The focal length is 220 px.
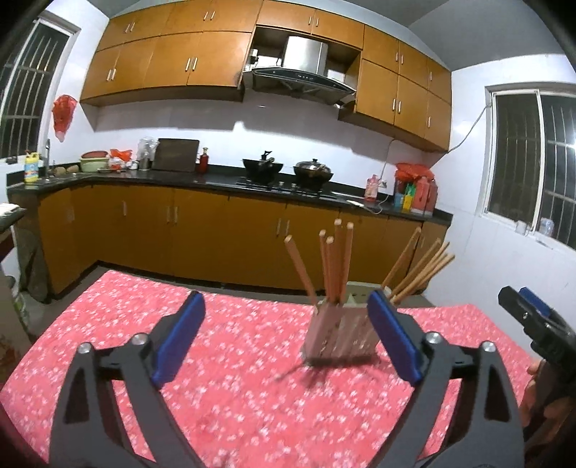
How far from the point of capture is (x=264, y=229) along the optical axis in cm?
145.4

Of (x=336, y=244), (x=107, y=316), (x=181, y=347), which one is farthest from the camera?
(x=107, y=316)

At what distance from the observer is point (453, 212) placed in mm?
1624

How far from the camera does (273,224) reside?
4.755 ft

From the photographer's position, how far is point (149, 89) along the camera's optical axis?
1.212 metres

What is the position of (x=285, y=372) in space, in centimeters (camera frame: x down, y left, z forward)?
(22.5, 0.2, 31.3)

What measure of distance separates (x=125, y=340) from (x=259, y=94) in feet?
6.498

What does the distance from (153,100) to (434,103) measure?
2.664 m

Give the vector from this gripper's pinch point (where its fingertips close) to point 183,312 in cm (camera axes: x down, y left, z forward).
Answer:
(-0.1, 4.5, -4.6)

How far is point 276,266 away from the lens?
5.097 feet

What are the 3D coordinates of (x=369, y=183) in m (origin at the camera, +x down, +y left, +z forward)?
(-0.487, -0.778, 1.942)

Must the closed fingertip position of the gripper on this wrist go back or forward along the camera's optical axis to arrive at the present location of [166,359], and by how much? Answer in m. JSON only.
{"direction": "back", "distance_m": 0.069}

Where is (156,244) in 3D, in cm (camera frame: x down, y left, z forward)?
(7.1, 92.9, 137.9)

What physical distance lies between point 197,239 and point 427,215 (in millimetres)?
1969

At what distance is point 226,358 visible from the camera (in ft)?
1.039

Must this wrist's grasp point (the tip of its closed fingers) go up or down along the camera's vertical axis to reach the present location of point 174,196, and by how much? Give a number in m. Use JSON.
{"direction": "up", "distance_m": 0.286}

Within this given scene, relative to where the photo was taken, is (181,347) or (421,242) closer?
(181,347)

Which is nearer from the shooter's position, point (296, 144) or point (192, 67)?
point (192, 67)

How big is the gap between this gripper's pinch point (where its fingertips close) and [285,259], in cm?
141.8

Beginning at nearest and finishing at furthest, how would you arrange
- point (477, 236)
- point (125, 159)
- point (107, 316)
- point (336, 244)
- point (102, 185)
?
point (336, 244)
point (107, 316)
point (102, 185)
point (477, 236)
point (125, 159)

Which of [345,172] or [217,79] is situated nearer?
[217,79]

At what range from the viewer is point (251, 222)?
1.426m

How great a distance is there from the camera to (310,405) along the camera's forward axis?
254 mm

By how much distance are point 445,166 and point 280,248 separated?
1813mm

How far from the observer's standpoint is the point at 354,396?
10.73 inches

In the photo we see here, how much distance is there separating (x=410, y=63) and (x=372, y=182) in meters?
1.292

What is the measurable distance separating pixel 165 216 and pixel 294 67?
4.818 feet
